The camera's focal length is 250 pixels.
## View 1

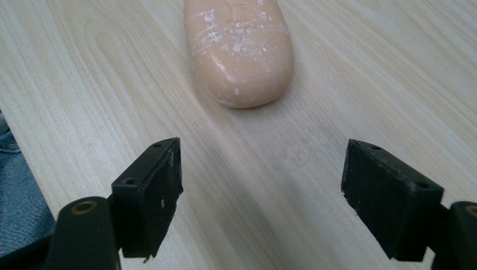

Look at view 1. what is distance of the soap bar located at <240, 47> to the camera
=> 12.8 centimetres.
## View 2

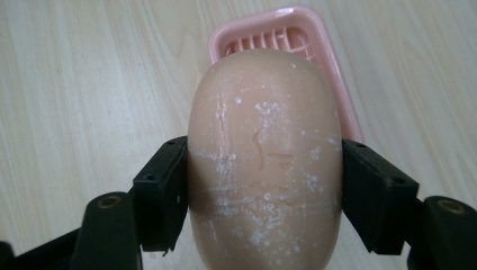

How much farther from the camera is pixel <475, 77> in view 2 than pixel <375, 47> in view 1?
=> 3.8 centimetres.
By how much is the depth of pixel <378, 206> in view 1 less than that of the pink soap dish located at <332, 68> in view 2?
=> 9.2 centimetres.
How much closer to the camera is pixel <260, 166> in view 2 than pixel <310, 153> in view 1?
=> 6.6 centimetres.
